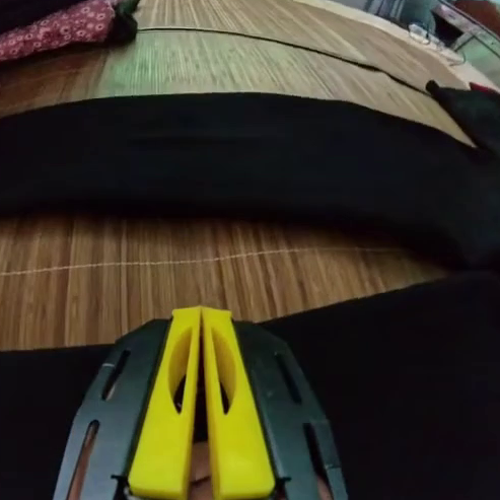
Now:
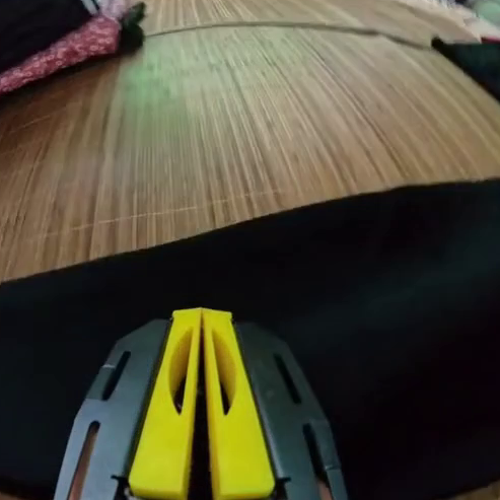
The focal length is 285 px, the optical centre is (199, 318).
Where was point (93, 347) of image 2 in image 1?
hidden
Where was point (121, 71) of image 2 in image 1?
[108, 65]
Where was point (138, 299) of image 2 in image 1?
hidden
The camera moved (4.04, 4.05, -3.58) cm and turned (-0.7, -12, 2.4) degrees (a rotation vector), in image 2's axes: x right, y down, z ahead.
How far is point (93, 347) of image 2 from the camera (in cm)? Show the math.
In image 1: hidden, so can't triangulate
Depth by eye ≈ 18.2 cm
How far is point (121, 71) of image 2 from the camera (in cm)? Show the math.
In image 1: (108, 65)
Lens distortion: too large to triangulate
Depth by eye ≈ 31.1 cm
